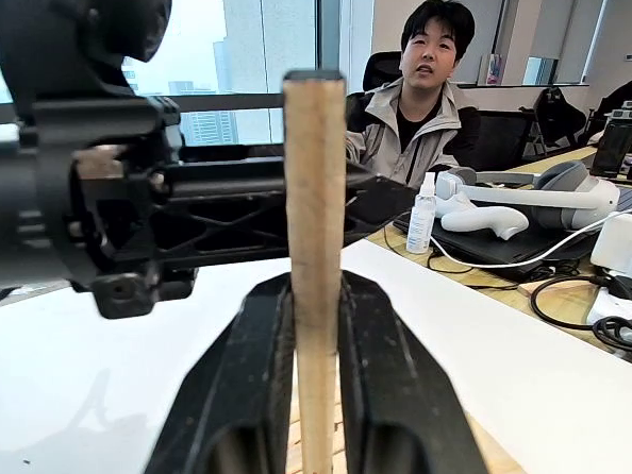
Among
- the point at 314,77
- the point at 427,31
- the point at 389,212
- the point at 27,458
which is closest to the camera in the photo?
the point at 314,77

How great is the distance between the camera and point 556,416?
0.897ft

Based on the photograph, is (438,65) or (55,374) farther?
(438,65)

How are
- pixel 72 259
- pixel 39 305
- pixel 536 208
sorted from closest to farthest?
1. pixel 72 259
2. pixel 39 305
3. pixel 536 208

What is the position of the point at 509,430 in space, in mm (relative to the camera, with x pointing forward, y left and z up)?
(262, -163, -163)

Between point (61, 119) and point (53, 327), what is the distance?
16.01 inches

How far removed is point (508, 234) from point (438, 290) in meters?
0.187

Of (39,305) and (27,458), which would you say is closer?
(27,458)

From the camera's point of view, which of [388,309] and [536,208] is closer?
[388,309]

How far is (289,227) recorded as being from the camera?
0.246ft

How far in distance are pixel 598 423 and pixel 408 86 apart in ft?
3.301

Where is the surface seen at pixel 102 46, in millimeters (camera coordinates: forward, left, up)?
(95, 60, 54)

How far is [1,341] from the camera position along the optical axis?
1.187ft

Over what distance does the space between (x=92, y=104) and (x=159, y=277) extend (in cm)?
5.3

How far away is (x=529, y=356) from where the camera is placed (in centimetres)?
33.7

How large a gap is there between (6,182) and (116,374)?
298 millimetres

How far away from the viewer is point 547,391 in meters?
0.297

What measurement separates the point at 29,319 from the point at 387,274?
1.573 feet

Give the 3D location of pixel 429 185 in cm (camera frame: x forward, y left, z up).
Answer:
(51.7, -17.9, 8.1)

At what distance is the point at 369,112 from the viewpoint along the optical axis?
108.7cm

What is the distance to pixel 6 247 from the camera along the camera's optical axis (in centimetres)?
9.4

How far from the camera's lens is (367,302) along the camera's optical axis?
0.261 feet

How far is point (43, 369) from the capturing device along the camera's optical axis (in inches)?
12.78
